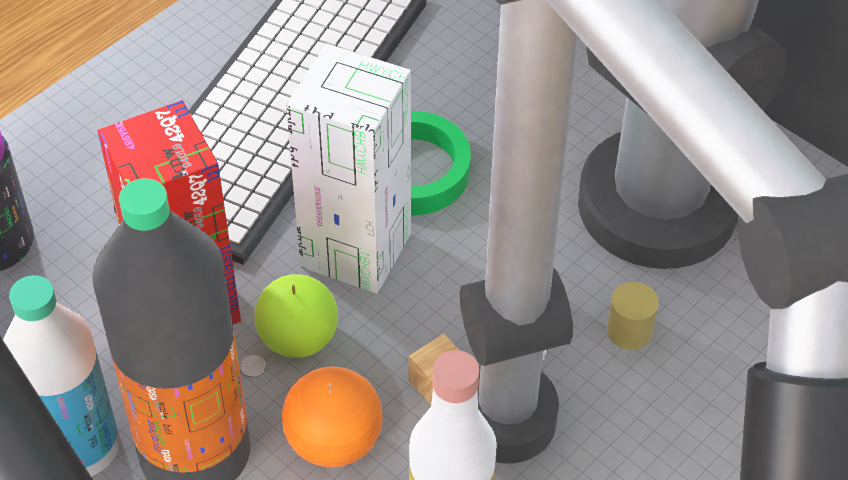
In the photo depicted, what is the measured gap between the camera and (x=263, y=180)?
1.416m

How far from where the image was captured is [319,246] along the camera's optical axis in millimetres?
1343

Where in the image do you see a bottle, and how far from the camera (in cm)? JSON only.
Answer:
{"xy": [172, 341], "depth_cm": 107.5}

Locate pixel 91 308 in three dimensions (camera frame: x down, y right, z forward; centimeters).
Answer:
(5.8, -27.9, 135.0)

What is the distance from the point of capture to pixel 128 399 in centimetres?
115.5

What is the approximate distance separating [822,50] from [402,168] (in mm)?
385

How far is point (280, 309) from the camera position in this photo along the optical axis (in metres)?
1.278

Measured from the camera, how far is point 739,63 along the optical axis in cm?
120.7

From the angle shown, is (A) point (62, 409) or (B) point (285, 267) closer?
(A) point (62, 409)

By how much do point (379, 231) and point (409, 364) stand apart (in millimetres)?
111

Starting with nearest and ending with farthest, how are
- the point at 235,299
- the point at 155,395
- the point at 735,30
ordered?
the point at 155,395 < the point at 735,30 < the point at 235,299

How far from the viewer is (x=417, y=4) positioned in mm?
1560

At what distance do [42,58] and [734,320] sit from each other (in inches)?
66.87

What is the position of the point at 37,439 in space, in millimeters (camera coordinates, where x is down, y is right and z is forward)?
(90, -175, 727)

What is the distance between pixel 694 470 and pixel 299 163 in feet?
1.287

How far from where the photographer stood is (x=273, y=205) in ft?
4.602

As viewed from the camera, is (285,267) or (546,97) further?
(285,267)

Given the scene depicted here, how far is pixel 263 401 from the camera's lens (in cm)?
129.4
